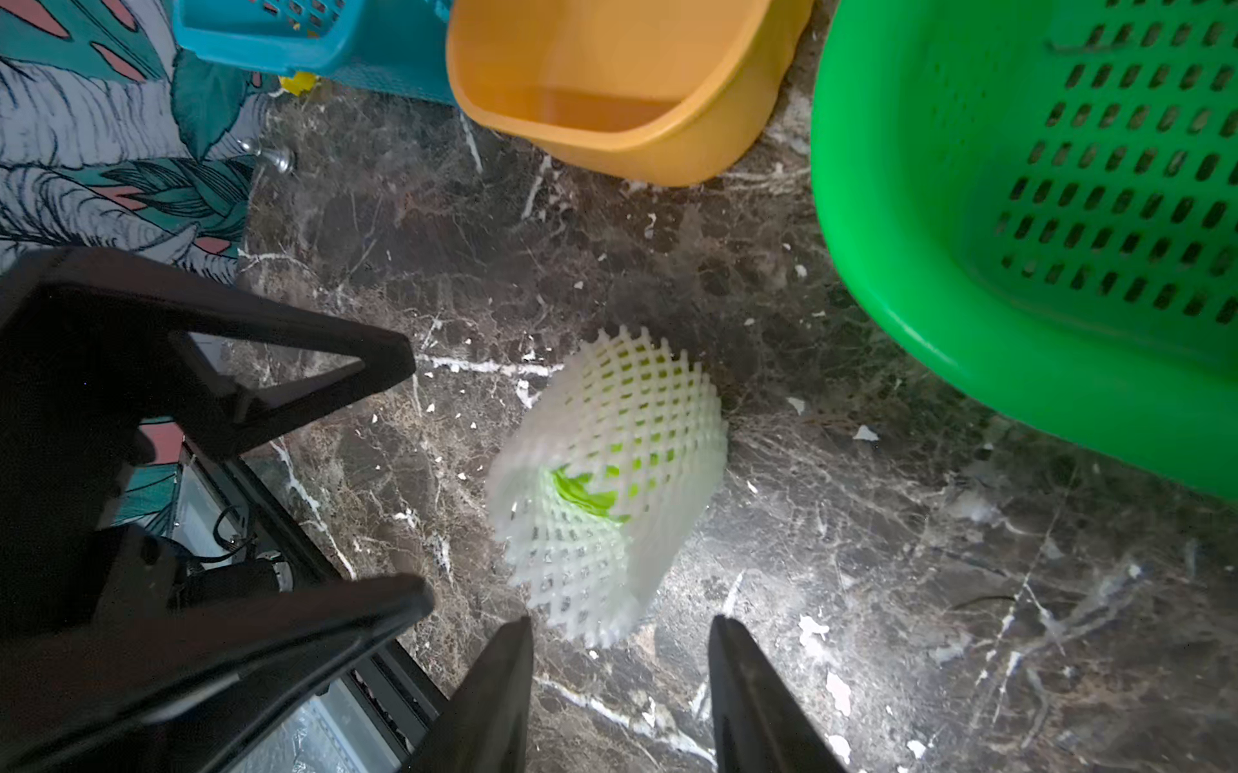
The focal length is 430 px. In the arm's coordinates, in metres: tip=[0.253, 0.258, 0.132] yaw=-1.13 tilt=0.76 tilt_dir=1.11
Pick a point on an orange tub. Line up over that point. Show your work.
Orange tub: pixel (638, 87)
Going straight down, the gripper lands at: (748, 543)
Gap right in the picture ≈ -0.047 m
Gap up in the picture ≈ 0.217 m
Picture right, in the arm's axes = (cos(yaw), sin(yaw)) = (cos(-1.13), sin(-1.13)) = (0.427, -0.904)
Picture up, in the arm's axes = (-sin(yaw), cos(yaw)) = (0.904, 0.427)
Move = gap right * picture right + gap up * picture up = -0.047 * (0.427, -0.904) + 0.217 * (0.904, 0.427) = (0.176, 0.135) m
Goal = tip + move = (0.253, 0.258) + (0.176, 0.135) = (0.429, 0.393) m
Distance to move = sqrt(0.176^2 + 0.135^2) = 0.222 m
Lined up already (within 0.02 m)? 0.222 >= 0.02, so no
